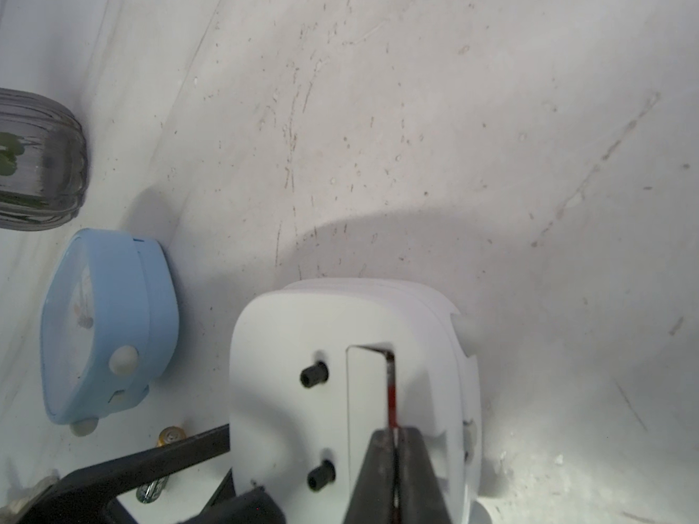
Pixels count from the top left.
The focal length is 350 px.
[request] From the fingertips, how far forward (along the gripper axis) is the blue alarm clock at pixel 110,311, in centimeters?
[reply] 8
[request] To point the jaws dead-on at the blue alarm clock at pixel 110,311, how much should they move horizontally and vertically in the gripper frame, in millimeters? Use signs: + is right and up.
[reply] -146, -21
